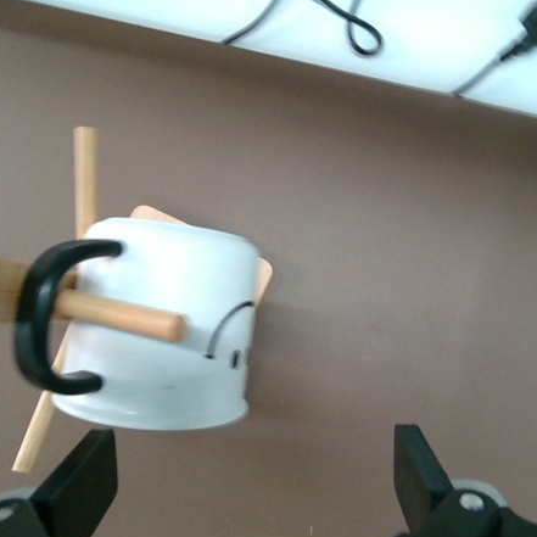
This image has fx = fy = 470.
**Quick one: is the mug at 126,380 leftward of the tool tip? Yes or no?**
Yes

